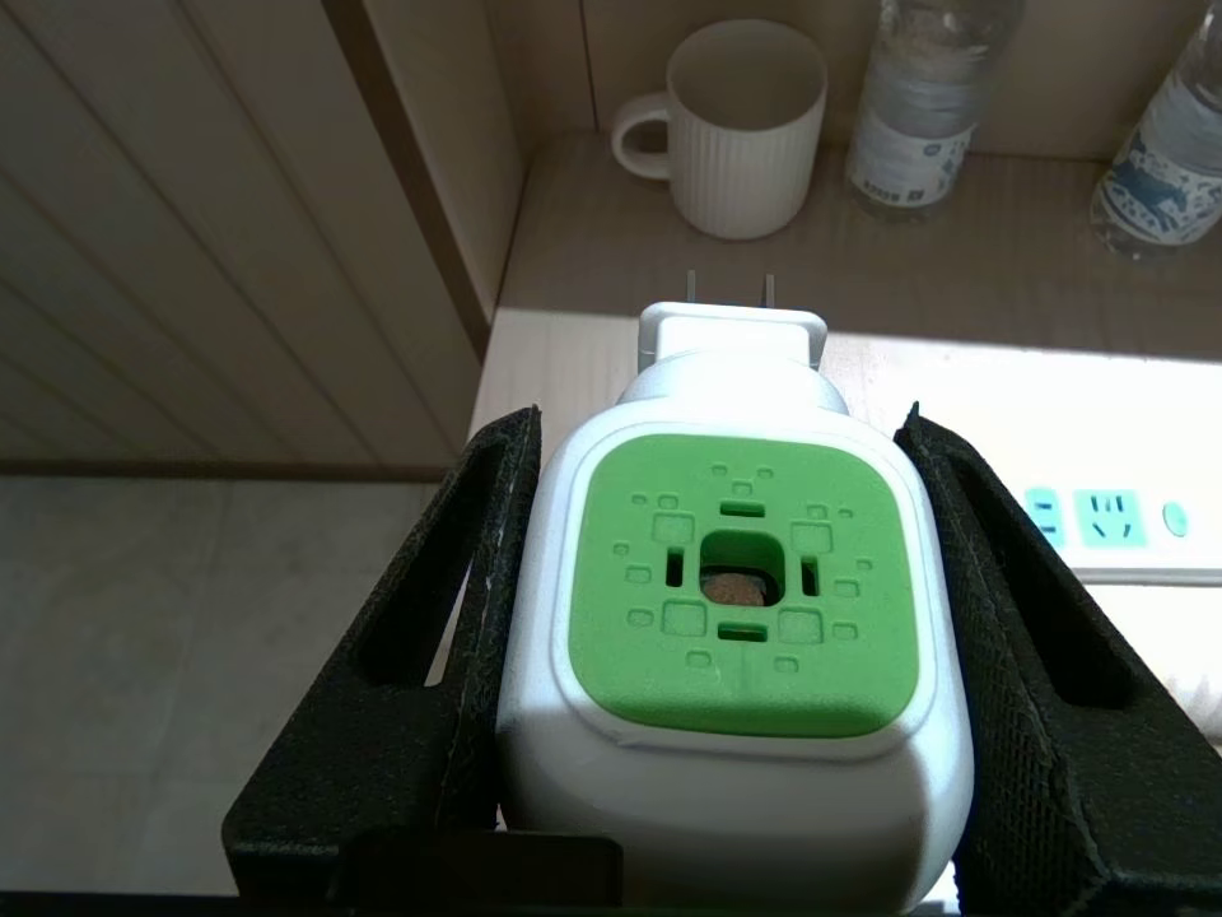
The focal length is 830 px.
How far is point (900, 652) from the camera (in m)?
0.075
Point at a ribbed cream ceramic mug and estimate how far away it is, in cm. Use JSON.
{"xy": [737, 106], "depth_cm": 51.4}
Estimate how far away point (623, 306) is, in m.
0.537
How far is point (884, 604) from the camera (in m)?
0.078
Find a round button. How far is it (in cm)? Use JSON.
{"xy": [1172, 507], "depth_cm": 44.7}
